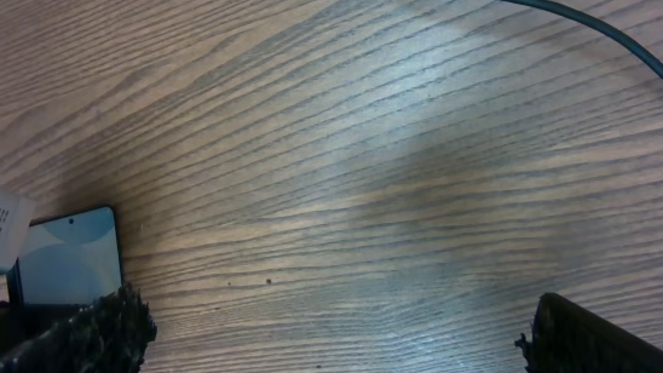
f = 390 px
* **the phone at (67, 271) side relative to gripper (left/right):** left
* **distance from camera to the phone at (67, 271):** 25.1 centimetres
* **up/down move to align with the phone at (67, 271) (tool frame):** 9.4 centimetres down
